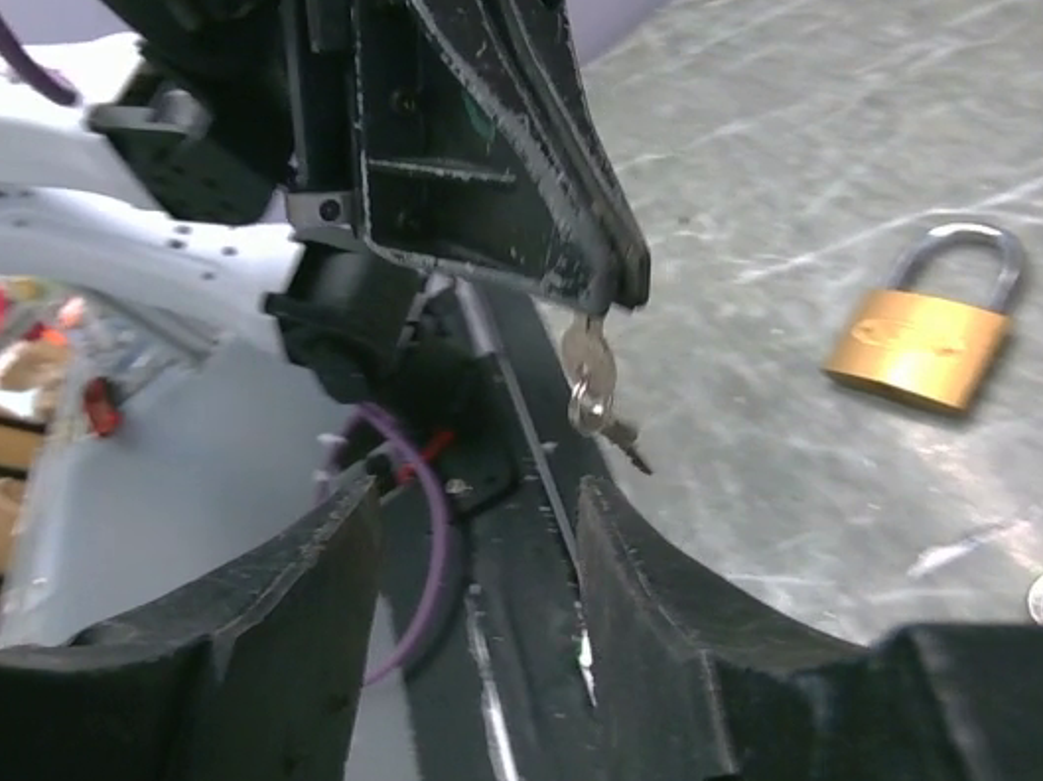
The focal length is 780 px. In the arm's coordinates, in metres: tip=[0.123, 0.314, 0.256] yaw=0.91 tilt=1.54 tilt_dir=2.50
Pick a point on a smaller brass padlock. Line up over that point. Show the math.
Smaller brass padlock: at (919, 350)
Where the gripper would land: (839, 750)
Error right in the picture ≈ 0.082 m
Error up in the picture ≈ 0.159 m
Picture right, in the arm's axes = (cos(yaw), sin(yaw)) = (cos(0.91), sin(0.91)) = (0.614, 0.790)
Picture up, in the arm's axes = (-sin(yaw), cos(yaw)) = (-0.790, 0.614)
Move = error right × picture right + error up × picture up = 0.082 × (0.614, 0.790) + 0.159 × (-0.790, 0.614) = (-0.075, 0.162) m
New position = tip + move = (0.123, 0.314) + (-0.075, 0.162) = (0.048, 0.476) m
Distance to move = √((-0.075)² + 0.162²) = 0.179 m
Lined up before moving (within 0.02 m)? 0.179 ≥ 0.02, so no
